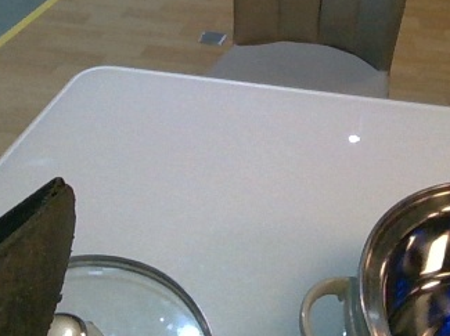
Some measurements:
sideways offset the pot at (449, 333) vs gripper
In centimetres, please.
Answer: right 14.3
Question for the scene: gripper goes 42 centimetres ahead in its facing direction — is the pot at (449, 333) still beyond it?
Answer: no
